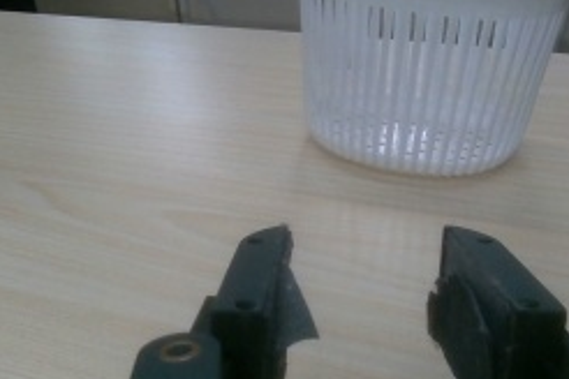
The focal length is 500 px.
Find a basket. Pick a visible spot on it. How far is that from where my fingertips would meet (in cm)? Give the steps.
Where the fingertips would meet: at (358, 263), depth ≈ 11.2 cm
Basket: at (429, 28), depth ≈ 21.7 cm
Forward = object depth − fingertip depth = 21.7 − 11.2 = 10.5 cm
Right of the fingertips ≈ 3.9 cm
Down from the fingertips ≈ -9.5 cm
Straight-line distance = √(forward² + right² + down²) = √(10.5² + 3.9² + (-9.5)²) = 14.7 cm
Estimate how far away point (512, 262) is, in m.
0.09
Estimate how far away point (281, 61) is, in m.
0.43
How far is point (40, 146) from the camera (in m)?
0.30
